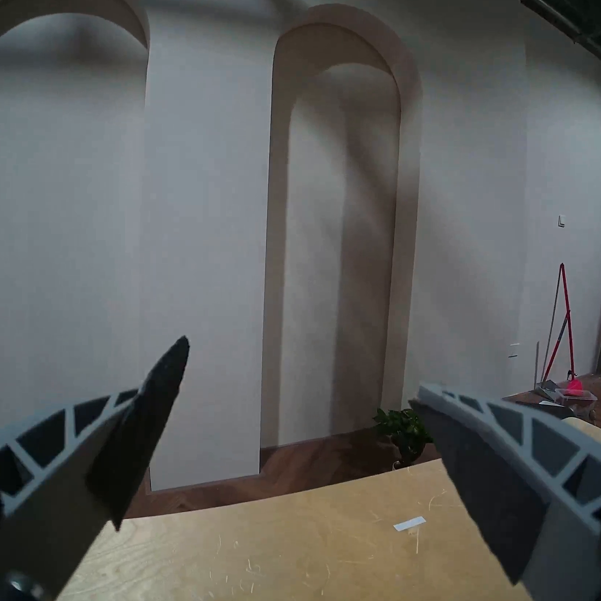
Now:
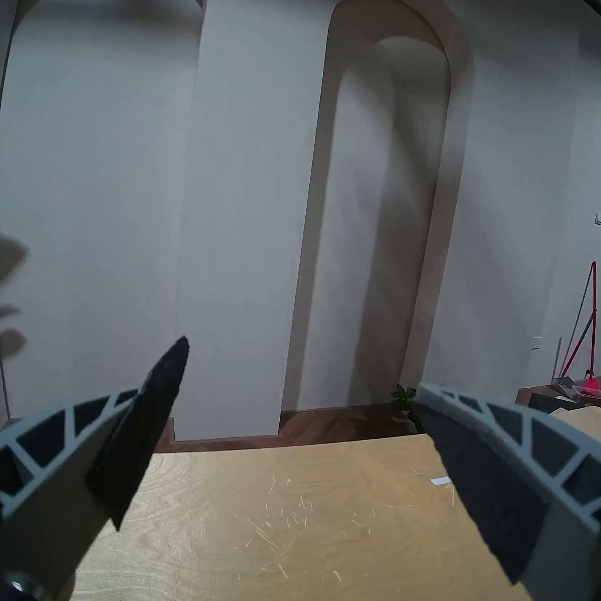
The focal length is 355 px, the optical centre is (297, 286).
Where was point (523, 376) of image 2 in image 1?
[504, 384]
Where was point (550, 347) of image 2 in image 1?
[528, 353]
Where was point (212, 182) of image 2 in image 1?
[167, 221]
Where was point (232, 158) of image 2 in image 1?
[186, 195]
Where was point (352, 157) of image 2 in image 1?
[310, 185]
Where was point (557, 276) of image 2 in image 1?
[526, 282]
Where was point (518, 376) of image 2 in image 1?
[500, 385]
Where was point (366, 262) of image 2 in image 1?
[334, 287]
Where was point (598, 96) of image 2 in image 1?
[549, 101]
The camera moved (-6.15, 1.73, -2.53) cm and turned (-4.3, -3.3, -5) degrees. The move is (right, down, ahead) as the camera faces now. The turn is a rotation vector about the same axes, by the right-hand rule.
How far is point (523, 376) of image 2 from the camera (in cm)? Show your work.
Match in image 1: (504, 384)
Lens distortion: too large to triangulate
Estimated depth: about 221.5 cm
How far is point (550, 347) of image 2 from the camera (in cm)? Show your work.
Match in image 1: (528, 353)
Lens distortion: too large to triangulate
Estimated depth: about 253.0 cm
